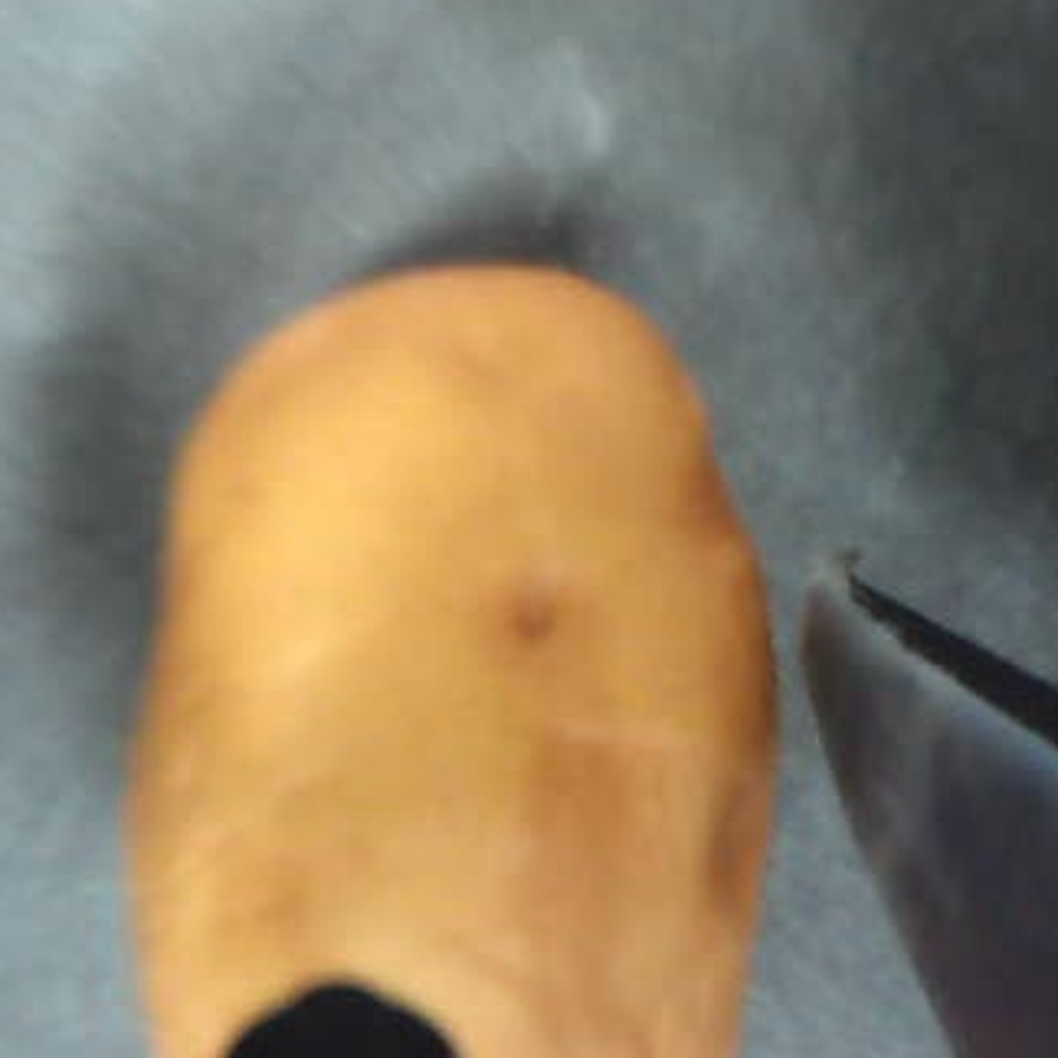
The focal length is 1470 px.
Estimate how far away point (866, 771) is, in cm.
12.2
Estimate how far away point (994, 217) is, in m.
0.181
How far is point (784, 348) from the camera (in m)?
0.178
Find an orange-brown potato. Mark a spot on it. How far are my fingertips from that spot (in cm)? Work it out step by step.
Where the fingertips would meet: pixel (319, 604), depth ≈ 13.4 cm
Orange-brown potato: pixel (460, 735), depth ≈ 11.4 cm
Ahead = object depth − fingertip depth = 11.4 − 13.4 = -2.0 cm
Right of the fingertips ≈ 1.1 cm
Down from the fingertips ≈ 0.6 cm
Distance = √(ahead² + right² + down²) = √((-2.0)² + 1.1² + 0.6²) = 2.4 cm
